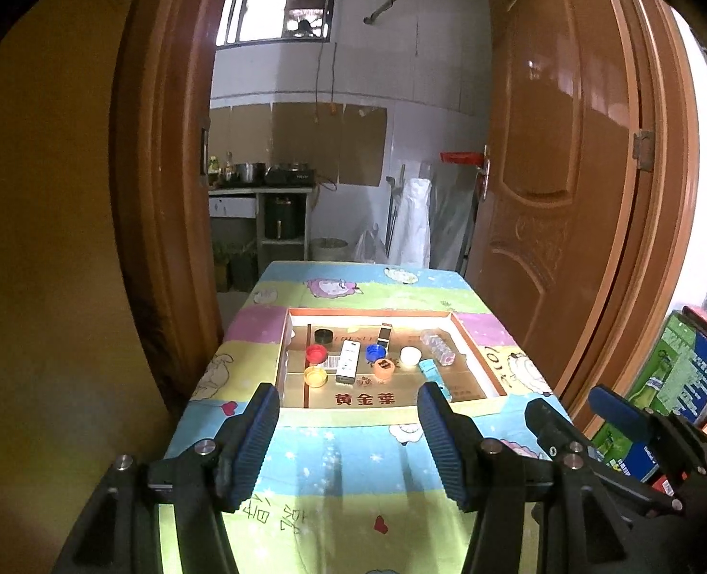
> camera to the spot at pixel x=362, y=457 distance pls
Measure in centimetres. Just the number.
28
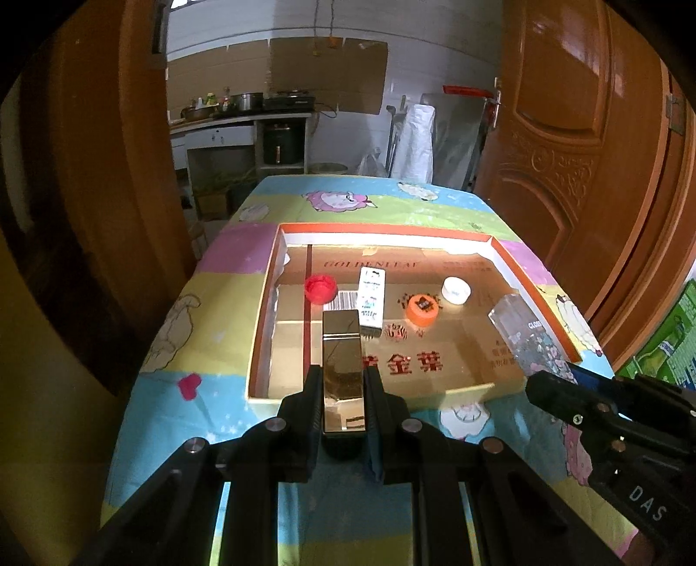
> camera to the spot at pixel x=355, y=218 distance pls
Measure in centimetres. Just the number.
40
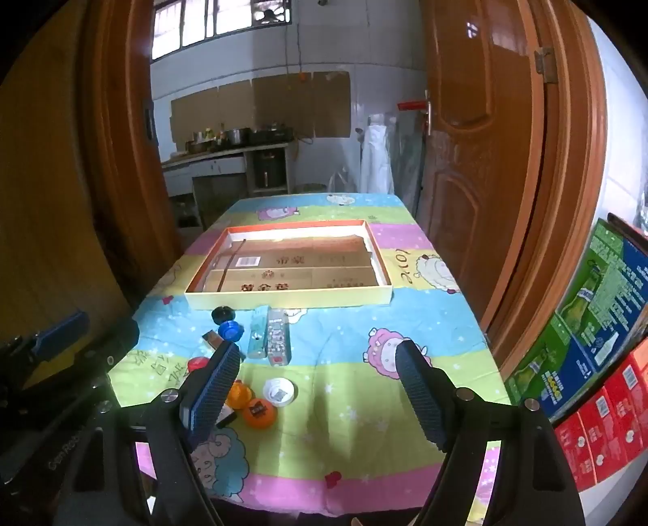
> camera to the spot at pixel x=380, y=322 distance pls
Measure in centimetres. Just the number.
32
